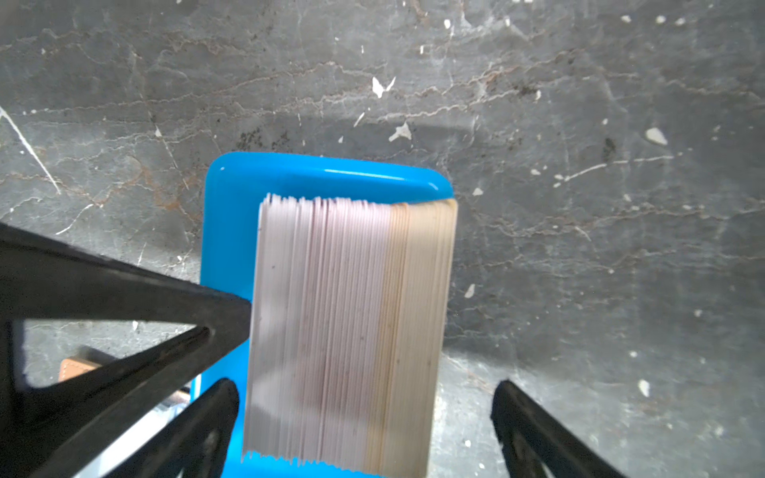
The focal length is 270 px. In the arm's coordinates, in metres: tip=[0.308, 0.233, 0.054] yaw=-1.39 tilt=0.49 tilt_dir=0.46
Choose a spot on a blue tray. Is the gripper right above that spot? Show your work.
Blue tray: pixel (232, 236)
Going straight down, the gripper lands at: (370, 392)
Offset right in the image ≈ -0.058 m
Offset up in the image ≈ 0.051 m
Image right, in the arm's axes = (cos(yaw), sin(yaw)) = (cos(-1.39), sin(-1.39)) = (0.180, -0.984)
Image up, in the arm's axes = (-sin(yaw), cos(yaw)) = (0.984, 0.180)
Move = offset right × image right + offset up × image up = -0.058 × (0.180, -0.984) + 0.051 × (0.984, 0.180) = (0.040, 0.066) m
Target = tip + move = (0.308, 0.233) + (0.040, 0.066) = (0.348, 0.299) m
Distance to move = √(0.040² + 0.066²) = 0.077 m
Lined up (within 0.02 m)? 0.077 ≥ 0.02, so no
